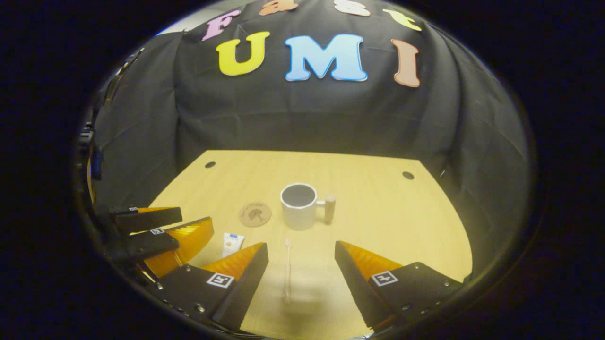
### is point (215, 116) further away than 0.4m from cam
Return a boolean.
True

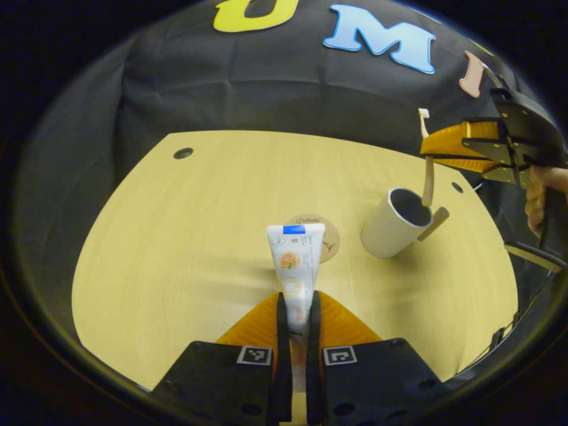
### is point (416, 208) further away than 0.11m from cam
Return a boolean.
True

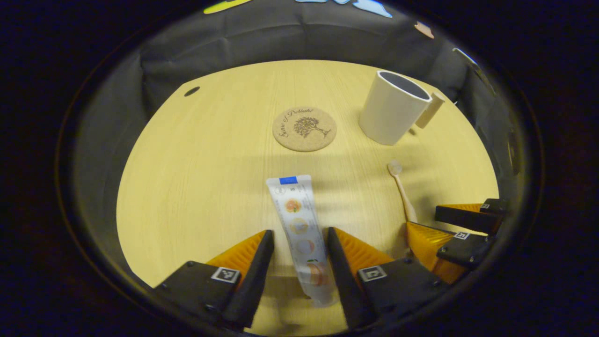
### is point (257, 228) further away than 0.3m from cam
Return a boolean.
False

